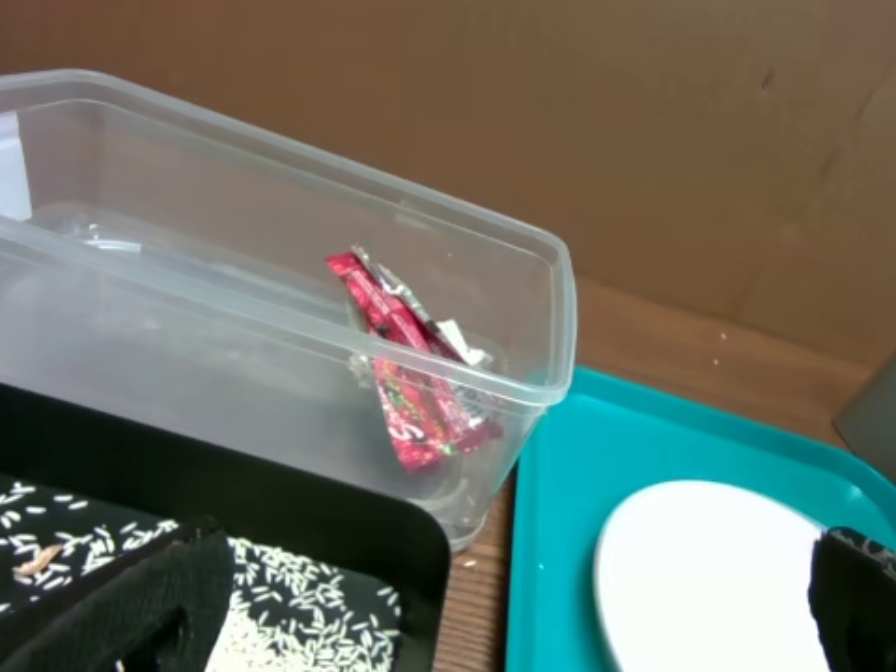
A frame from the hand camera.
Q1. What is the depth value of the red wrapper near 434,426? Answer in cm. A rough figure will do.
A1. Roughly 25 centimetres.

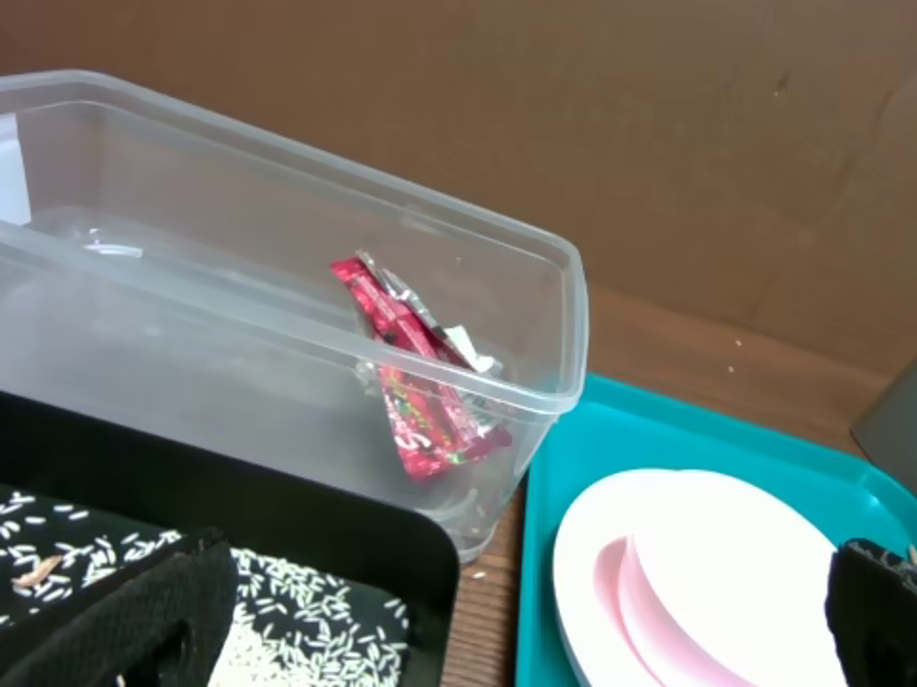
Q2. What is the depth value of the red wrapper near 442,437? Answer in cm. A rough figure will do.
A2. Roughly 25 centimetres.

